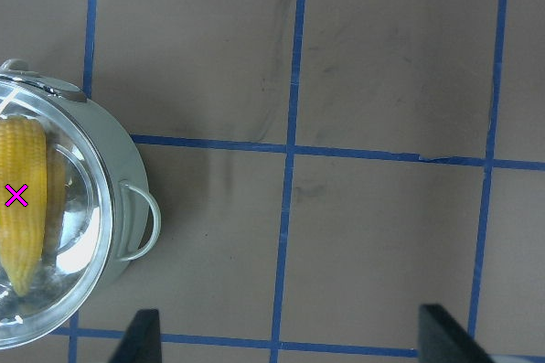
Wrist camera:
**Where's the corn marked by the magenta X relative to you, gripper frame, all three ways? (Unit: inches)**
9 inches left / 0 inches up / 9 inches forward

